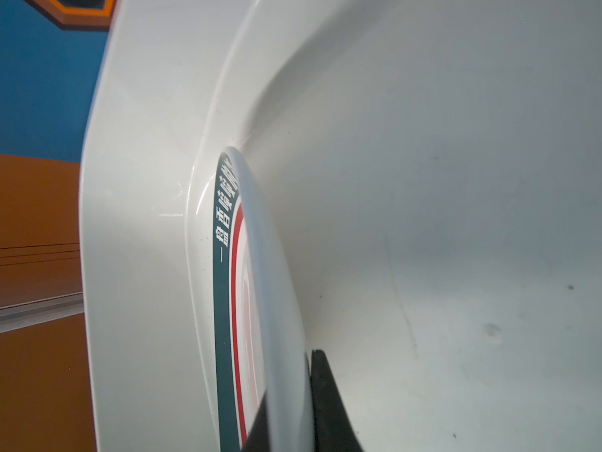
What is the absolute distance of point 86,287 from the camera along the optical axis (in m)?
0.184

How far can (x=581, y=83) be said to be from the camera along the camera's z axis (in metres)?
0.073

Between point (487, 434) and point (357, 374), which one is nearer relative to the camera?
point (487, 434)

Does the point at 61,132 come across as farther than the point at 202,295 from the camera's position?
No

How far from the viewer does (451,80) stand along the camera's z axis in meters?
0.093

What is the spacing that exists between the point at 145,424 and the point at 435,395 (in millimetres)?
199

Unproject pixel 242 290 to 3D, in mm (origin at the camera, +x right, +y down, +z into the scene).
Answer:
(-41, 42, 180)

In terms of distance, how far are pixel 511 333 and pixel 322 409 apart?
0.076 metres

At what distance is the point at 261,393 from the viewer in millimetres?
173

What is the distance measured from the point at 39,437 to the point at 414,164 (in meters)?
0.836

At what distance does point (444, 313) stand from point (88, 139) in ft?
0.705

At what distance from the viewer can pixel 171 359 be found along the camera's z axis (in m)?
0.208

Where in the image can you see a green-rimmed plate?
(261,255)

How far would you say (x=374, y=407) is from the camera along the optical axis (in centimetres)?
13.0

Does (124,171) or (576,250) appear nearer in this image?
(576,250)

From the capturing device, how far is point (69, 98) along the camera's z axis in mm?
138

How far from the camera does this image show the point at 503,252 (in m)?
0.092

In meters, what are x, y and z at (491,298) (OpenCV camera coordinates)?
(0.071, 0.025, 0.096)
